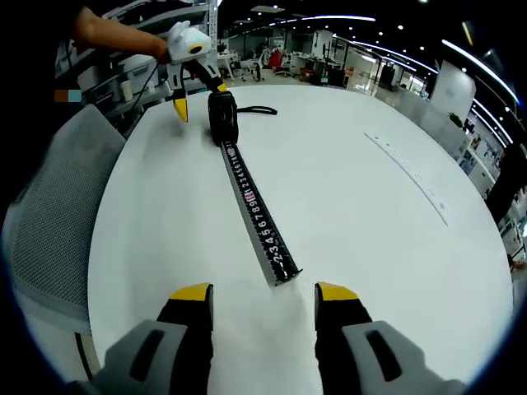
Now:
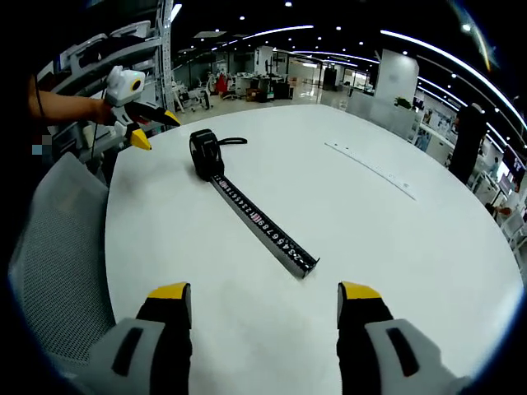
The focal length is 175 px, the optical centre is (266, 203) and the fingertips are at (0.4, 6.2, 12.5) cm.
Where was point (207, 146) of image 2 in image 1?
[223, 108]
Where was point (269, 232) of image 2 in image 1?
[257, 217]
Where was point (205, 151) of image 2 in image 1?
[219, 113]
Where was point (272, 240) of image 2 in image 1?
[256, 228]
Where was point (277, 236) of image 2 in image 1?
[264, 224]
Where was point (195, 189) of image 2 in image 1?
[203, 153]
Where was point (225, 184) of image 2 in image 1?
[232, 152]
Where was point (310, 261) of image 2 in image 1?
[292, 268]
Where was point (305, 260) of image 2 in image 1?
[285, 264]
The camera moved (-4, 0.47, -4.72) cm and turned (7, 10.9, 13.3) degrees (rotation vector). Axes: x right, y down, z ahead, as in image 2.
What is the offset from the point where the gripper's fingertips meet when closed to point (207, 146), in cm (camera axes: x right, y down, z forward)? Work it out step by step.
Same point in image 1: (223, 108)
Lens distortion: too large to triangulate
Depth: about 28.2 cm
Right of the camera: about -10.3 cm
Down from the camera: about -10.1 cm
Offset = (right, down, depth) - fingertips = (-10.3, -10.1, 28.2) - (0.4, 6.2, 12.5) = (-10.7, -16.3, 15.7) cm
Would closing now pinch that exact spot? no
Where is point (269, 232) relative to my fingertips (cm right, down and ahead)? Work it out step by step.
Same point in image 1: (257, 217)
Lens distortion: small
With the camera's turn undone = (257, 217) rotated by (-7, -10.9, -13.3) degrees = (229, 245)
Parallax in x = 229 - 269 = -40 px
Pixels from centre = 229 - 266 = -37 px
Depth = (focal length * move right - pixels from centre * move ahead) / parallax = (175 * (-4) - (-37) * (-4.72)) / (-40) = (-700 - 174.64) / (-40) = -874.64 / (-40) = 21.9 cm
Right of the camera = (x - centre x) * depth / focal length = (269 - 266) * 21.9 / 175 = 0.4 cm
Down from the camera = (y - centre y) * depth / focal length = (232 - 203) * 21.9 / 175 = 3.6 cm
Offset = (right, down, depth) - fingertips = (0.4, 3.6, 21.9) - (0.4, 6.2, 12.5) = (0.0, -2.6, 9.4) cm
Would closing now pinch that exact spot? no
